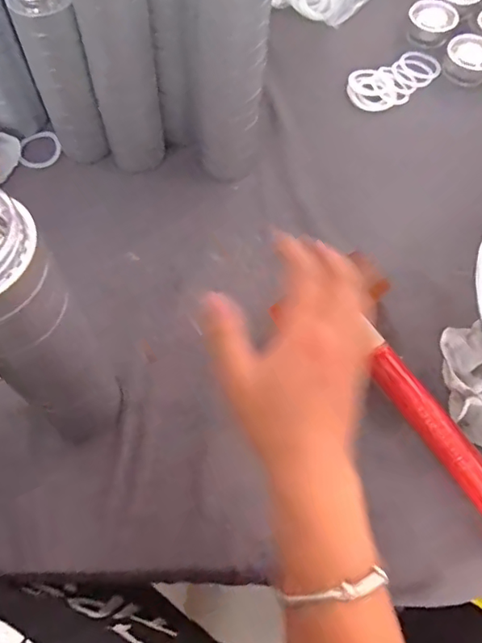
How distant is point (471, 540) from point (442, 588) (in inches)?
1.94

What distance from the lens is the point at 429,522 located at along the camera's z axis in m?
0.45

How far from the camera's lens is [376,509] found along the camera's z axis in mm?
451

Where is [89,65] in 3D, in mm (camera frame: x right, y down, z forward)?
(-153, -257, 481)

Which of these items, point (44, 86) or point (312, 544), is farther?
point (44, 86)

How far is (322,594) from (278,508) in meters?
0.05

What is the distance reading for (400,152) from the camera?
0.64m

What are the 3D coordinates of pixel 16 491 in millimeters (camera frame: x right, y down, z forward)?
(-191, 142, 445)

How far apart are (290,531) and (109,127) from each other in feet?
1.47

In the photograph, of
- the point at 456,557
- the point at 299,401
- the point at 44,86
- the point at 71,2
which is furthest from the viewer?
the point at 44,86

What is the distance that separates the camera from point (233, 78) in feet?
1.52

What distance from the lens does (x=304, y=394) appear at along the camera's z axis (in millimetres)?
320

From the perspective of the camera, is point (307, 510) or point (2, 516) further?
point (2, 516)

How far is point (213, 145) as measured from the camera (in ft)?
1.83

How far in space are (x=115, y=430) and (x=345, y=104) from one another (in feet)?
1.56

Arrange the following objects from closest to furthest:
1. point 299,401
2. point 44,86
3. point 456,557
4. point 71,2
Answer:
point 299,401 < point 71,2 < point 456,557 < point 44,86

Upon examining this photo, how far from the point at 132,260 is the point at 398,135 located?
37.4 centimetres

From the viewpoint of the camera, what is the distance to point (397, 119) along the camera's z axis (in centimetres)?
63.8

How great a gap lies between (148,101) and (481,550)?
1.716ft

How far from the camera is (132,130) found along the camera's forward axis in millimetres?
560

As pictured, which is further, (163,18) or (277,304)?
(163,18)

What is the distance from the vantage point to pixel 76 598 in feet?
1.38

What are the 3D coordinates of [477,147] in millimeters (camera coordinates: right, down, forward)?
(291, -216, 624)
